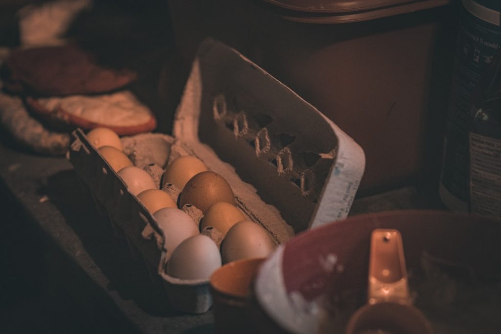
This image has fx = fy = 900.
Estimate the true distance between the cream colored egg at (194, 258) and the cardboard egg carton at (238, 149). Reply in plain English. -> Close to 0.20 m.
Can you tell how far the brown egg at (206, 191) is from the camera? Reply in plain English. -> Roughly 0.76 m from the viewpoint.
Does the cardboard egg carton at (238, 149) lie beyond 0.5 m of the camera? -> Yes
